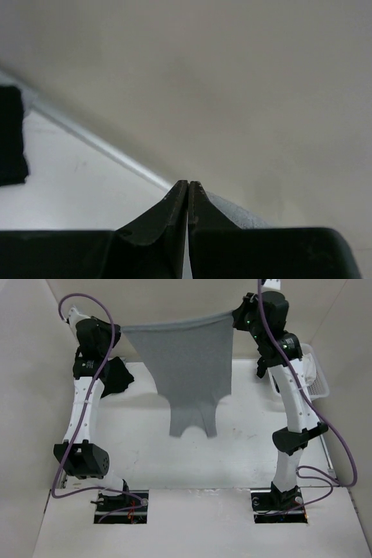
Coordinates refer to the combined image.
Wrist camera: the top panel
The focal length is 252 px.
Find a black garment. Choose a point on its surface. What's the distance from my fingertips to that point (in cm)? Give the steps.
Where the fingertips would meet: pixel (187, 186), depth: about 14.9 cm
Black garment: pixel (7, 135), depth: about 40.1 cm
Ahead = object depth - fingertip depth = 40.1 - 14.9 = 25.2 cm
Right of the fingertips: about -29.9 cm
Down from the fingertips: about -5.4 cm
Distance = sqrt(ahead^2 + right^2 + down^2) = sqrt(25.2^2 + (-29.9)^2 + (-5.4)^2) = 39.5 cm
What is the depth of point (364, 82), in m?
0.349
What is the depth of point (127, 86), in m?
0.434
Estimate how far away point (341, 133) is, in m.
0.429
